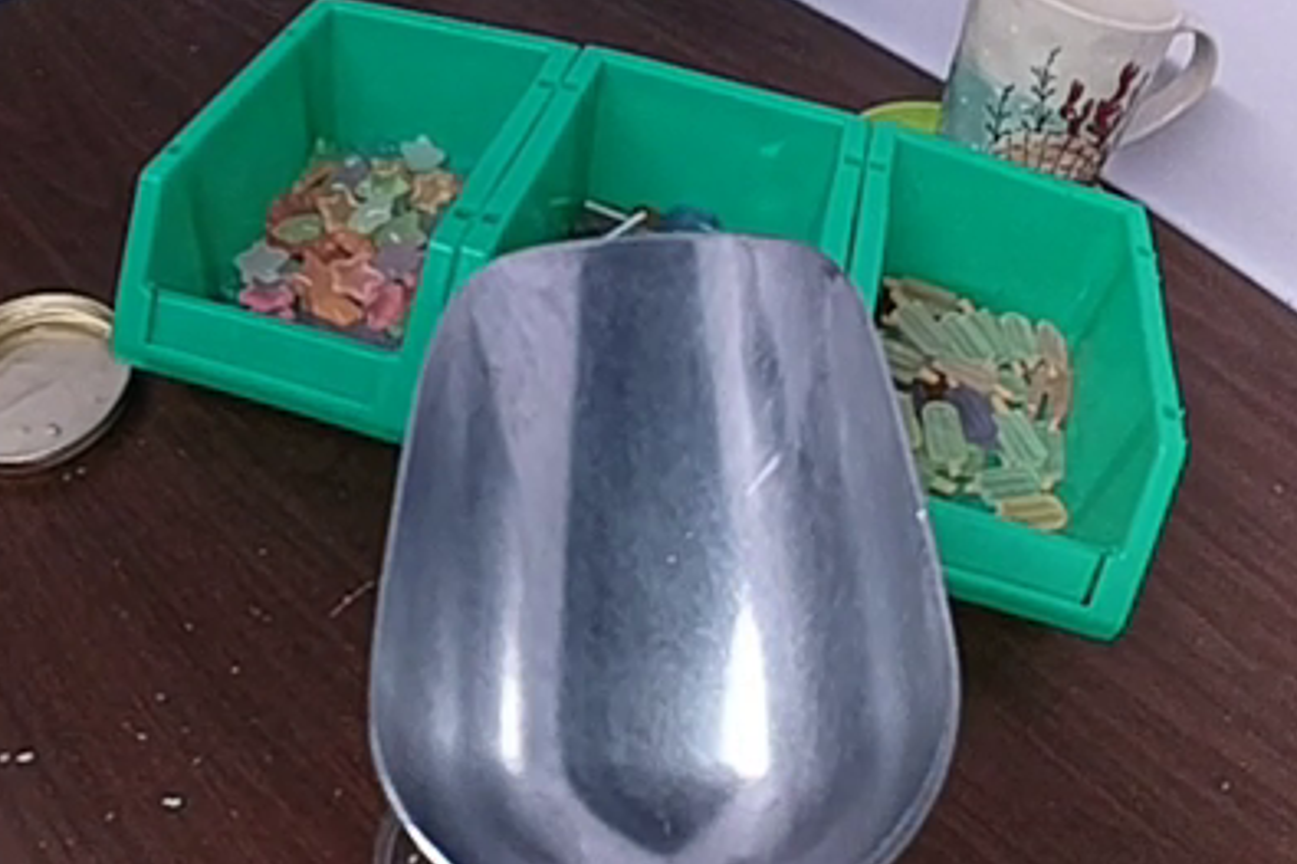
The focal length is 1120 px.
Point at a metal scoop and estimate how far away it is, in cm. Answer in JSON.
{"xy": [668, 704], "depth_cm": 11.8}
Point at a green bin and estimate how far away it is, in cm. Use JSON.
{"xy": [359, 73], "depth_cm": 46.0}
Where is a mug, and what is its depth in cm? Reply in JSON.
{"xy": [1068, 31], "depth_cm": 40.3}
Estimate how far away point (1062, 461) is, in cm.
41.8
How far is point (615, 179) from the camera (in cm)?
46.4
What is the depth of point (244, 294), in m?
0.410
